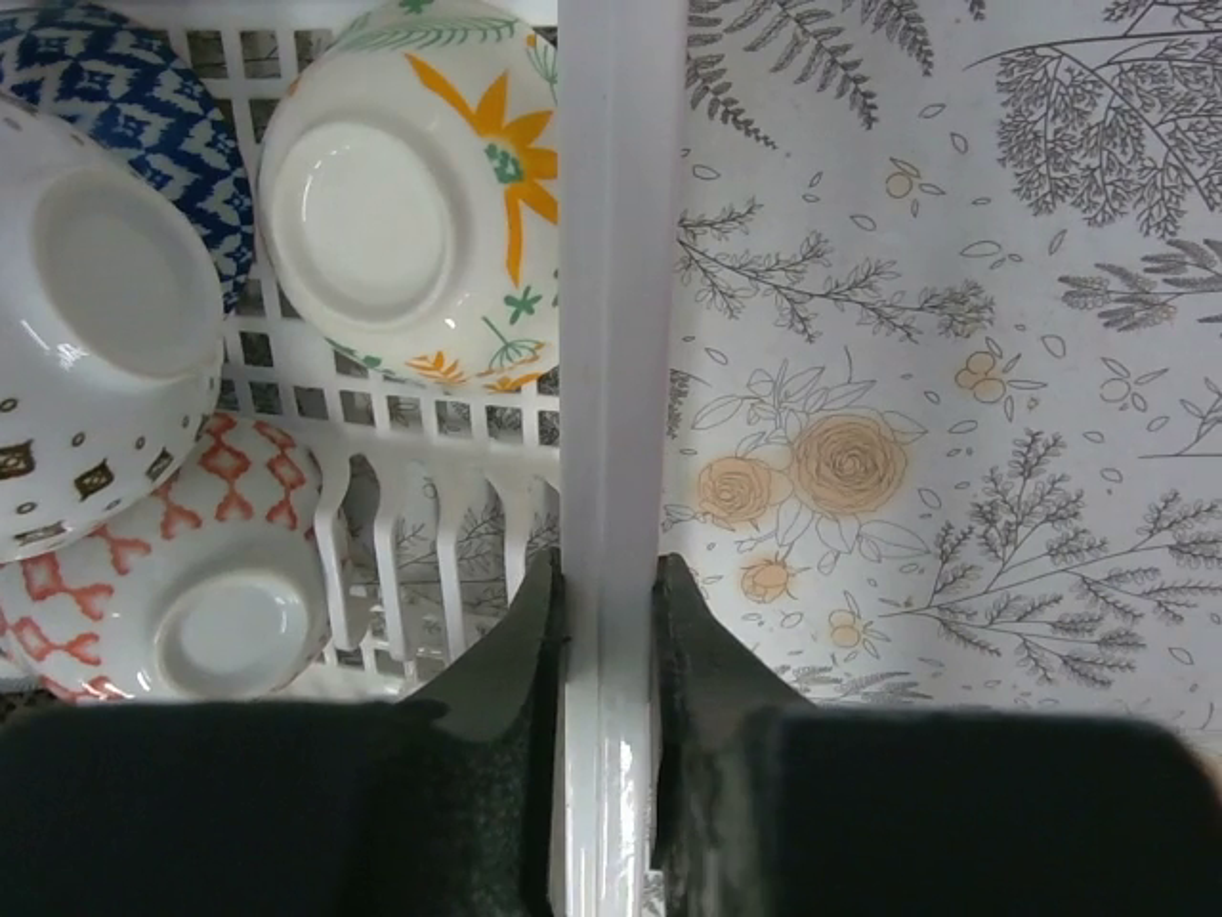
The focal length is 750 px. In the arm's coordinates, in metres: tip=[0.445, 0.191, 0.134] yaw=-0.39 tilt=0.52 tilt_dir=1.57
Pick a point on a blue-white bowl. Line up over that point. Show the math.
Blue-white bowl: pixel (79, 62)
Spot straight below the gripper: (613, 561)
Gap right in the picture ≈ -0.187 m
Gap up in the picture ≈ 0.105 m
Picture right, in the arm's axes = (cos(yaw), sin(yaw)) = (cos(-0.39), sin(-0.39)) = (0.925, -0.380)
Picture up, in the arm's axes = (-sin(yaw), cos(yaw)) = (0.380, 0.925)
Move = gap right × picture right + gap up × picture up = -0.187 × (0.925, -0.380) + 0.105 × (0.380, 0.925) = (-0.133, 0.168) m
New position = tip + move = (0.445, 0.191) + (-0.133, 0.168) = (0.312, 0.359) m
Distance to move = √((-0.133)² + 0.168²) = 0.214 m
Lined up before the move (within 0.02 m)? 0.214 ≥ 0.02, so no
